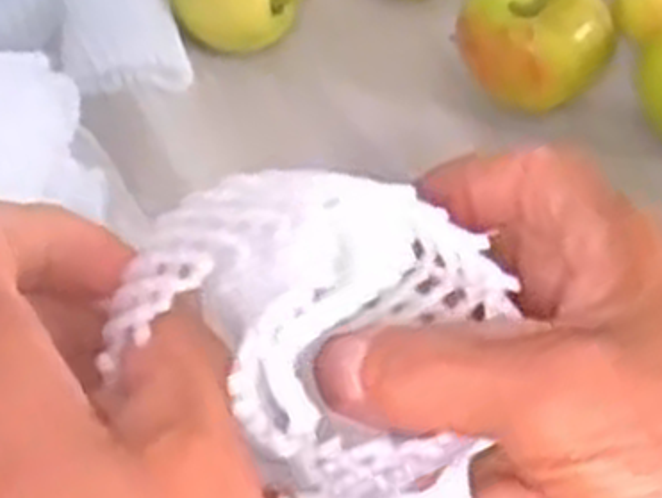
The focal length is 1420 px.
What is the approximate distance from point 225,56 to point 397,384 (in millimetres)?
356

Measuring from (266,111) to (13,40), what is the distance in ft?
0.381

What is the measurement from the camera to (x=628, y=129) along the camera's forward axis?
628 mm

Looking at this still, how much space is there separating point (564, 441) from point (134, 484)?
0.087 m

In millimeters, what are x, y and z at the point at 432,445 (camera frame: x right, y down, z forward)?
(22, 43, 316)

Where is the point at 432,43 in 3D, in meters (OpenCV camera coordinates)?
(0.047, -0.096, 0.659)

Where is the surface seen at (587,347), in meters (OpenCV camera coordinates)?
(0.052, 0.020, 0.292)

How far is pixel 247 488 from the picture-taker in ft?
0.927

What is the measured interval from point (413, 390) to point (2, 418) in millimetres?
94

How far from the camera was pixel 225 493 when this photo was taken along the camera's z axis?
0.915 feet

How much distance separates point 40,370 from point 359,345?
8.4cm

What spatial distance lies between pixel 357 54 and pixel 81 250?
35.5 cm

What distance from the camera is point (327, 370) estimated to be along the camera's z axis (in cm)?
33.8

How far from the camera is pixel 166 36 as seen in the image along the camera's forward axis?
2.055 feet

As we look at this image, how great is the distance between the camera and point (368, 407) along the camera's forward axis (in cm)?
32.8

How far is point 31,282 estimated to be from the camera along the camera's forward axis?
12.62 inches

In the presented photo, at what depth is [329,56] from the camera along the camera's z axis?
0.660 metres

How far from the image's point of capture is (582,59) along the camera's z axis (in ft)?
2.012
